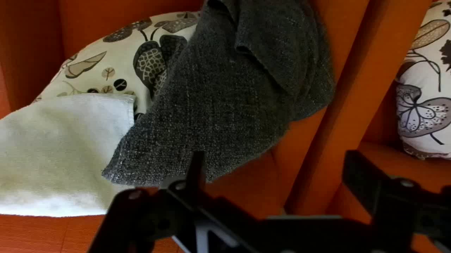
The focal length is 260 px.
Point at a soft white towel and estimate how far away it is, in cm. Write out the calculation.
Pixel: (61, 134)
Edge pixels: (67, 96), (67, 215)
Apparent size = 215 − 96 = 119 px
Real size ≈ 17.1 cm
Distance = focal length × real size ÷ apparent size = 260 × 17.1 ÷ 119 = 37.4 cm
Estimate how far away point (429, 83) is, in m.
0.585
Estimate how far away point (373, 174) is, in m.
0.129
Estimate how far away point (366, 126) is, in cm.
56.9
